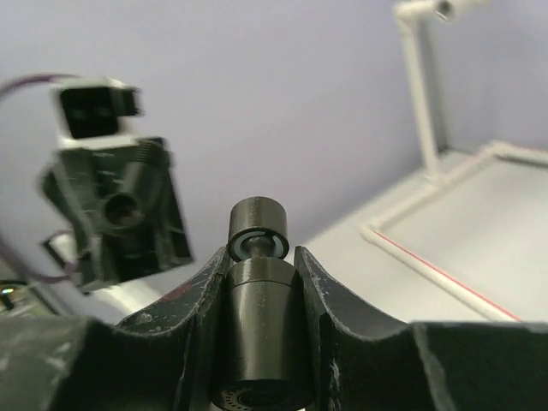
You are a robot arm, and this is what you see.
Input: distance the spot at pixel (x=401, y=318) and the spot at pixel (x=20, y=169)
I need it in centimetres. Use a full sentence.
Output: Measured in 3D, the distance from the spot at pixel (x=401, y=318) to the spot at pixel (x=20, y=169) is 71.0 centimetres.
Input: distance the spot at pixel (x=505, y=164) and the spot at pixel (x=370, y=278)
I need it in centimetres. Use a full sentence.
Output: Measured in 3D, the distance from the spot at pixel (x=505, y=164) to the spot at pixel (x=370, y=278) is 42.8 centimetres.
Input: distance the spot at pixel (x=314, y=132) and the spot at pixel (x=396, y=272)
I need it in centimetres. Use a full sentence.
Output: Measured in 3D, the distance from the spot at pixel (x=314, y=132) to the spot at pixel (x=396, y=272) is 37.1 centimetres.
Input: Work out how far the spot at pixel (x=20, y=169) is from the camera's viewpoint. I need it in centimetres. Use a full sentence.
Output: The picture puts the spot at pixel (x=20, y=169) at a depth of 60.5 centimetres.
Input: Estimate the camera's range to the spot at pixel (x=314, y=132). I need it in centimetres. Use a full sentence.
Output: The distance from the camera to the spot at pixel (x=314, y=132) is 79.3 centimetres.
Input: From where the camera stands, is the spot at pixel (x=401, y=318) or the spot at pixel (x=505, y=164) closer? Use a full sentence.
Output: In the depth comparison of the spot at pixel (x=401, y=318) and the spot at pixel (x=505, y=164), the closer one is the spot at pixel (x=401, y=318).
